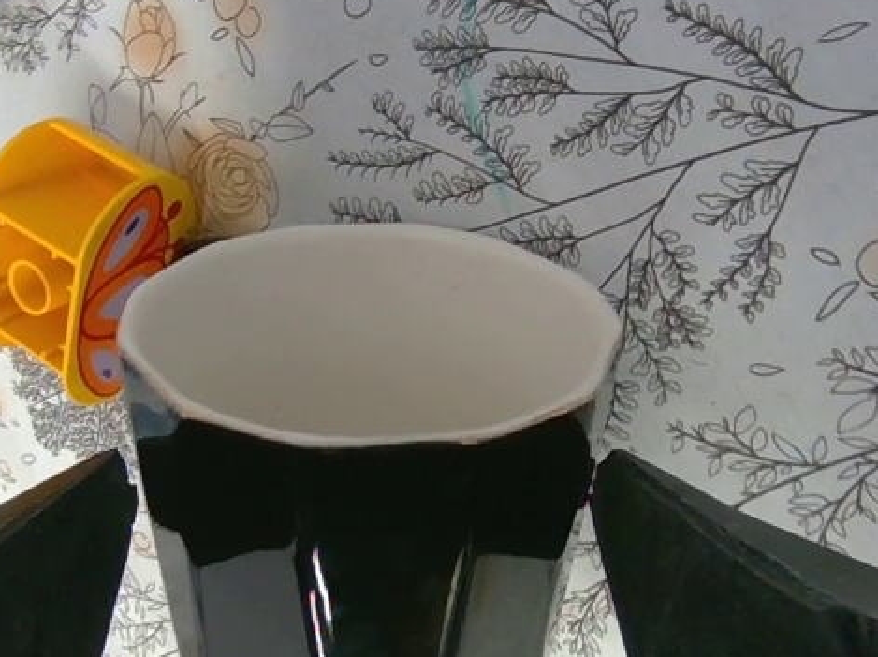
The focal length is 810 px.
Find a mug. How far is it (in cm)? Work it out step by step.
Position in the image: (388, 652)
Endpoints: (152, 519), (577, 510)
Size in the image = sqrt((577 - 152)**2 + (519 - 510)**2) = 425 px
Actual size ~ 6.7 cm
Distance from the camera = focal length * actual size / size in the image = 810 * 6.7 / 425 = 12.8 cm
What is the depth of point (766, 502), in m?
0.163
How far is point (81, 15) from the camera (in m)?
0.199
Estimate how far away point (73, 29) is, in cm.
20.2
